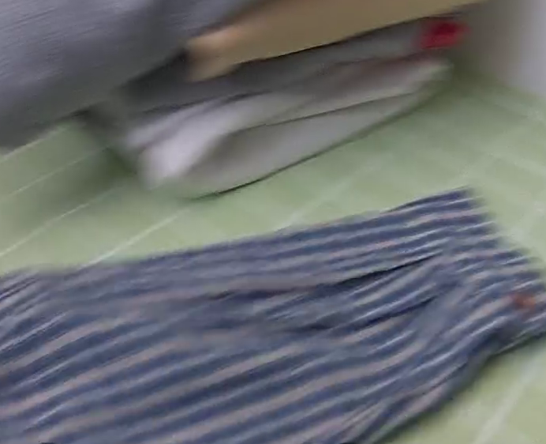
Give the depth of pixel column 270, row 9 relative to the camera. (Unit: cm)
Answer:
27.4
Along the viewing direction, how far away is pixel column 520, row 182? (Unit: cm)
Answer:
33.8
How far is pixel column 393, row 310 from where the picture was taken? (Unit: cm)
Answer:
23.9
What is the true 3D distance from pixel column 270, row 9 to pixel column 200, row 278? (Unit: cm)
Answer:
13.4
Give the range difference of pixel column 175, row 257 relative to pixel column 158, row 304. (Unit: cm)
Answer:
3.5
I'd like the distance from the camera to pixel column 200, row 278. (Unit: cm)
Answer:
24.9
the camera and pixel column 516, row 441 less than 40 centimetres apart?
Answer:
yep
